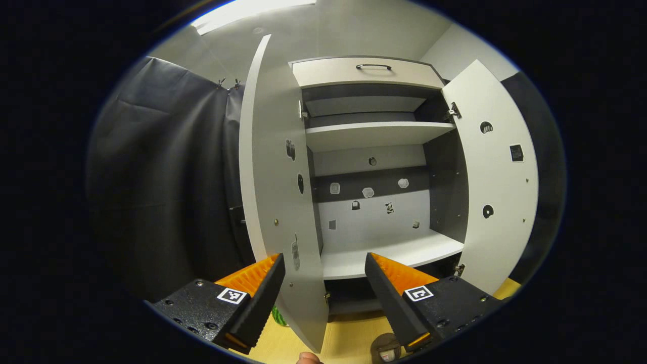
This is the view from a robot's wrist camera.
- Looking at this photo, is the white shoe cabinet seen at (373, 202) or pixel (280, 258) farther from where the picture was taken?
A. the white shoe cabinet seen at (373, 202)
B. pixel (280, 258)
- A
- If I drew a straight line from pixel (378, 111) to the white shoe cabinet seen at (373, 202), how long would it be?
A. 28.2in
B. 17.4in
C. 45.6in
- B
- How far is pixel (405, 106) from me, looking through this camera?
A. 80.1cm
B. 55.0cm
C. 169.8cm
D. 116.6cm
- B
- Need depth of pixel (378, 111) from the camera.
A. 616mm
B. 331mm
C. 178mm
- A
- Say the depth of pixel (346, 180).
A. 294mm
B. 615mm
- B
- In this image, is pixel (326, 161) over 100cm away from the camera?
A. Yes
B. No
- B
